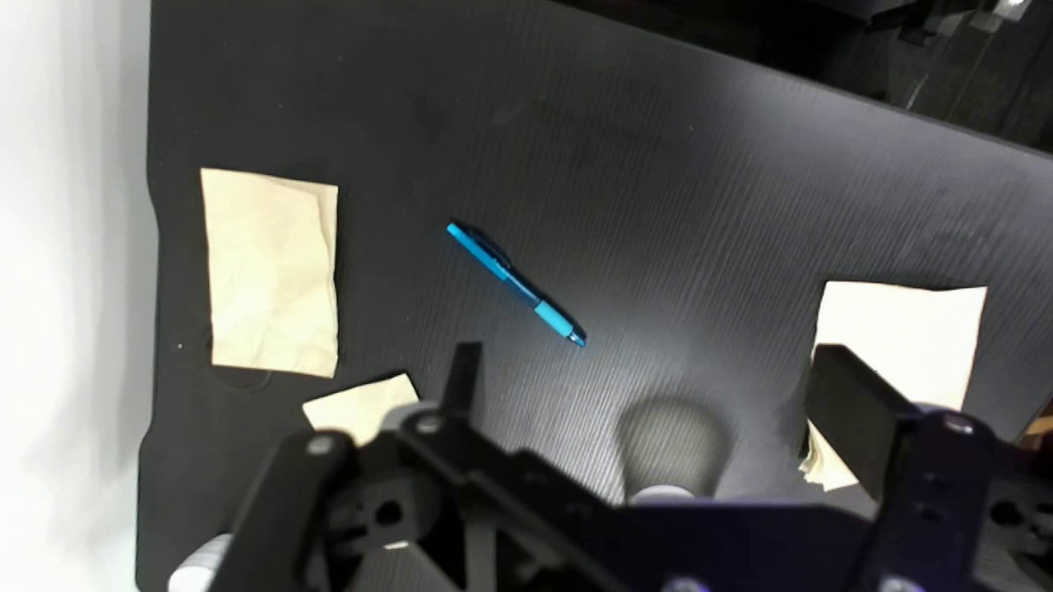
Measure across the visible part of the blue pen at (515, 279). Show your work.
Physical size ≈ 13.6 cm
Opposite edges: (453, 222), (585, 343)
Size in the image = √((585 − 453)² + (343 − 222)²) = 179 px
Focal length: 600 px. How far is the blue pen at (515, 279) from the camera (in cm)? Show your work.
Distance from the camera = focal length × physical size ÷ size in the image = 600 × 13.6 ÷ 179 = 45.6 cm
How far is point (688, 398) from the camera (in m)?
0.476
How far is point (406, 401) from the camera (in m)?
0.512
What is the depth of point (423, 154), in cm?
43.3
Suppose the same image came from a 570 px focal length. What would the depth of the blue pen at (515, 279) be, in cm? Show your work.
Distance from the camera = focal length × physical size ÷ size in the image = 570 × 13.6 ÷ 179 = 43.3 cm
